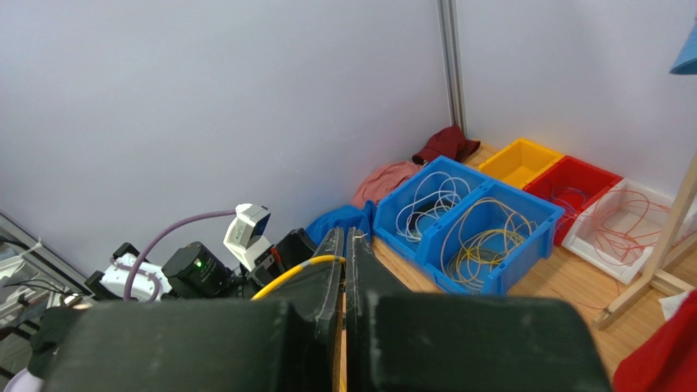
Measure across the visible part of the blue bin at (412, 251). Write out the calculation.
Physical size: about 25.1 cm
Edge pixels: (390, 247), (460, 163)
Size in pixels = sqrt((460 - 390)^2 + (247 - 163)^2) = 109 px
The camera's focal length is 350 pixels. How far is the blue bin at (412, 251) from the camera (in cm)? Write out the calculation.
Depth = focal length * physical size / size in pixels = 350 * 25.1 / 109 = 80.6 cm
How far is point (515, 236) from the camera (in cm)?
74.0
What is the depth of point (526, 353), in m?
0.031
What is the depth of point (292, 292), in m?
0.080
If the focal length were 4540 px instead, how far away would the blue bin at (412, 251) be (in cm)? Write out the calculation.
Depth = focal length * physical size / size in pixels = 4540 * 25.1 / 109 = 1045.4 cm
